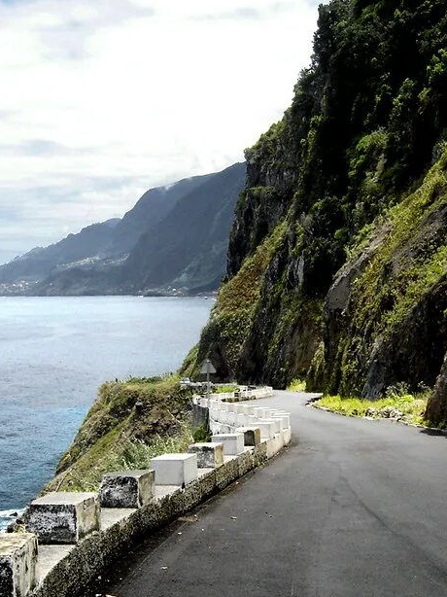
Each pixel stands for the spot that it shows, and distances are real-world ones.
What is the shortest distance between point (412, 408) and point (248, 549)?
18388mm

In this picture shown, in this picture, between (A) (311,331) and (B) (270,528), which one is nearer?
(B) (270,528)

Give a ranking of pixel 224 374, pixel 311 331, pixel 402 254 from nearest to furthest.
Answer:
1. pixel 402 254
2. pixel 311 331
3. pixel 224 374

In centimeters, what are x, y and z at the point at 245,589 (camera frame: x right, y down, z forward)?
(18, 243, 642)

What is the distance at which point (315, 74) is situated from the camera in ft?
210

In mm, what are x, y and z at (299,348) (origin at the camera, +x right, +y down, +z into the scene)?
(4927, 3240, 50413)

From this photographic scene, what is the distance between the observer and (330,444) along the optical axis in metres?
18.3

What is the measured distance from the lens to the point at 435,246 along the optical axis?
1267 inches

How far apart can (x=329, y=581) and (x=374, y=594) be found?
1.58 feet

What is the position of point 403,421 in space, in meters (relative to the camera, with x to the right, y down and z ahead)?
(5.57, 3.80, 23.97)

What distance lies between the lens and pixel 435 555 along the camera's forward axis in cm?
745

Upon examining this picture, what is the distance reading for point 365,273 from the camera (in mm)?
38195

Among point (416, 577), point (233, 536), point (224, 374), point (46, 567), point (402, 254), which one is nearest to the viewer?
point (46, 567)

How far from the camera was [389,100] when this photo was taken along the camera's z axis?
48659 mm

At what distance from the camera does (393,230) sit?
37502mm

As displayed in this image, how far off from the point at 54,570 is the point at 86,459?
3103 cm

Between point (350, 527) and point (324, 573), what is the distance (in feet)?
6.66

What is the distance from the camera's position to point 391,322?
3119 cm

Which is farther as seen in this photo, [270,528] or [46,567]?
[270,528]

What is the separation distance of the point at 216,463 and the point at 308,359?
124 ft

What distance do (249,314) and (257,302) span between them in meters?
3.94

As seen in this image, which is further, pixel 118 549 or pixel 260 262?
pixel 260 262

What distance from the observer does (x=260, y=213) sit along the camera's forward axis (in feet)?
253
